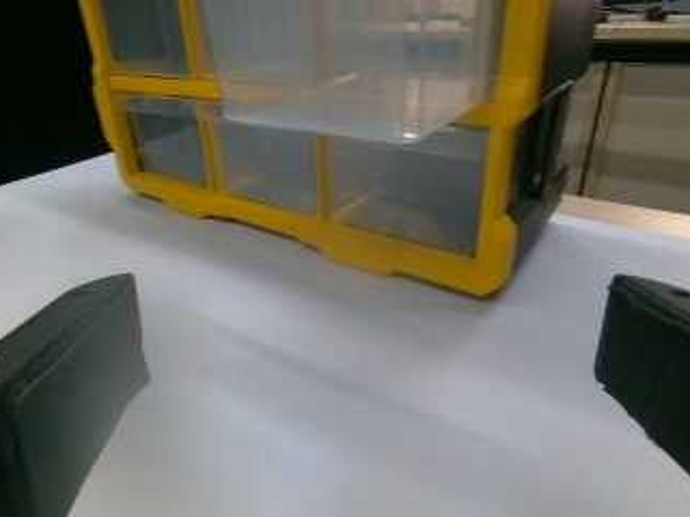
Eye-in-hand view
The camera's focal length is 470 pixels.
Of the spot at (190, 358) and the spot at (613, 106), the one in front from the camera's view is the spot at (190, 358).
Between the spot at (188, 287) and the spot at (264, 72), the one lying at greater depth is the spot at (188, 287).
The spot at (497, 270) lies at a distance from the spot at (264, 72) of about 6.6 inches.
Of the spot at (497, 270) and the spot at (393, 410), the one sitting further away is the spot at (497, 270).
